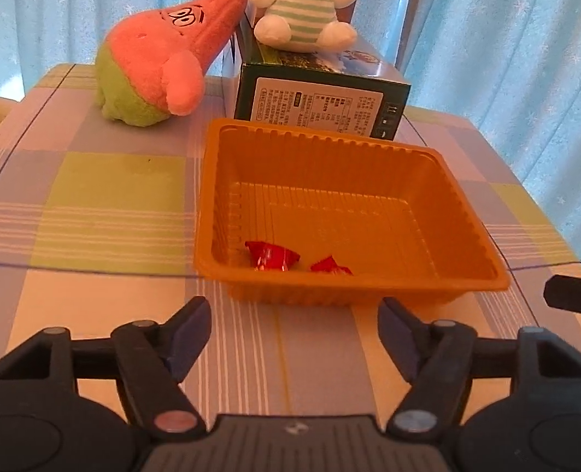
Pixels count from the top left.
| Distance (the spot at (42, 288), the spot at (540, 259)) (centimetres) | 57 |
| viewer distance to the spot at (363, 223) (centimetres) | 44 |
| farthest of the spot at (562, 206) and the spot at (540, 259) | spot at (562, 206) |
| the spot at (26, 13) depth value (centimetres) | 72 |
